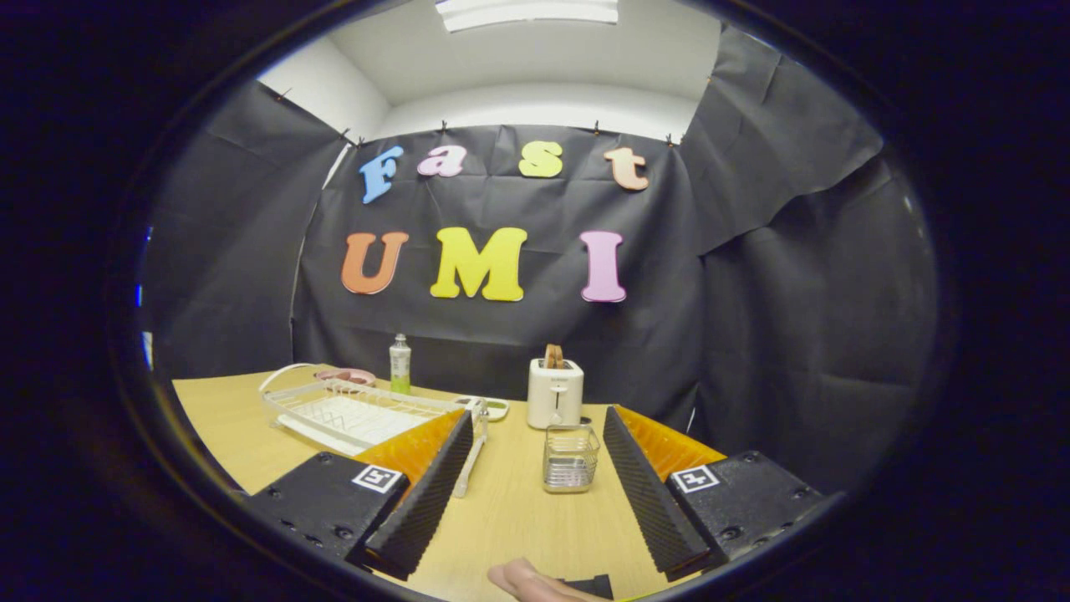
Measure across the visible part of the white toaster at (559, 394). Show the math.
Real span ≈ 12.4 cm
Endpoints: (527, 393), (582, 395)
Span in pixels = √((582 - 527)² + (395 - 393)²) = 55 px
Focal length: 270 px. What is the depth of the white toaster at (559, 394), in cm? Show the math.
Depth = focal length × real span / span in pixels = 270 × 12.4 / 55 = 60.9 cm
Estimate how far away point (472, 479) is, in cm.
32.2
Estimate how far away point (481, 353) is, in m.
0.917
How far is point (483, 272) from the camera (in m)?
0.952
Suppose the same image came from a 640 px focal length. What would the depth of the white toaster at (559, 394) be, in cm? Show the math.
Depth = focal length × real span / span in pixels = 640 × 12.4 / 55 = 144.3 cm
